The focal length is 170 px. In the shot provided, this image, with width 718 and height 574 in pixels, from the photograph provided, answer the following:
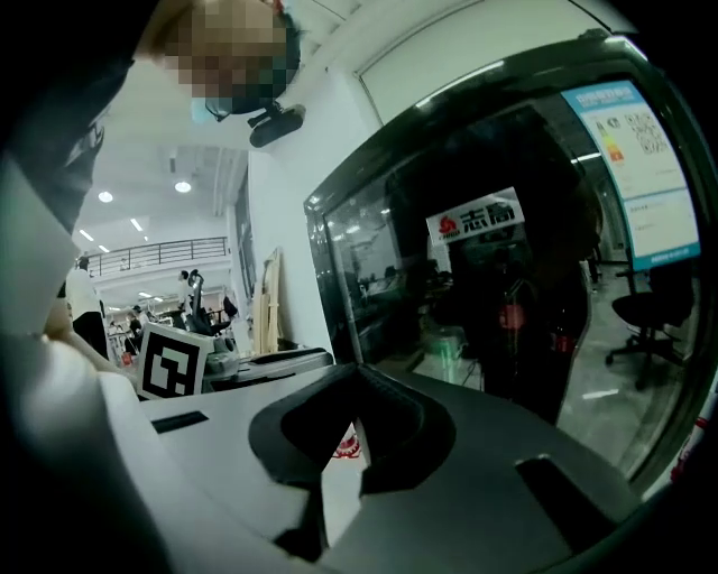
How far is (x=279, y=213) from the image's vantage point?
1.521 m

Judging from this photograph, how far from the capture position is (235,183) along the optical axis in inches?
151.45

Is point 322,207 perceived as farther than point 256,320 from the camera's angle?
No

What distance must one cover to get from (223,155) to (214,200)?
1958mm

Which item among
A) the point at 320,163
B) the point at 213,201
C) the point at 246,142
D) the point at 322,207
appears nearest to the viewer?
the point at 322,207

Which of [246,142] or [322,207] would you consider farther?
[246,142]

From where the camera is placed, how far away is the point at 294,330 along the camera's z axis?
1.611 metres

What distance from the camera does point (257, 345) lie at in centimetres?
169.5

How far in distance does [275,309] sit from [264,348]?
456 millimetres

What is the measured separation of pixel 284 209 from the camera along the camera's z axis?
144.4 cm

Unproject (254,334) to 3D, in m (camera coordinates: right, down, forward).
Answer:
(-1.352, 0.640, 1.911)

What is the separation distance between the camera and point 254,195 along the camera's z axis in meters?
2.091

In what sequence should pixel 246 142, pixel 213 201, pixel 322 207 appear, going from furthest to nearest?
1. pixel 213 201
2. pixel 246 142
3. pixel 322 207

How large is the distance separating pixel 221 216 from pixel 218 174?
6.585 ft

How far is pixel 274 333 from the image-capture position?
1.410 m

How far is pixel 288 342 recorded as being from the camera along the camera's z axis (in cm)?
177.6

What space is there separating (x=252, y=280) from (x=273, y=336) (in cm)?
301.7

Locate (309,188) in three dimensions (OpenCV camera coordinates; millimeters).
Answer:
(-382, -718, 1142)

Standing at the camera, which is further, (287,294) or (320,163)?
(287,294)

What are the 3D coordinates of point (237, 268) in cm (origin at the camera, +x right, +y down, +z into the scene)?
(-387.8, -50.9, 465.9)

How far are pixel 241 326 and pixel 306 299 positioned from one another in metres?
1.307

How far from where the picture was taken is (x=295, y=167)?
48.93 inches

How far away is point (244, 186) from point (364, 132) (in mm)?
4952
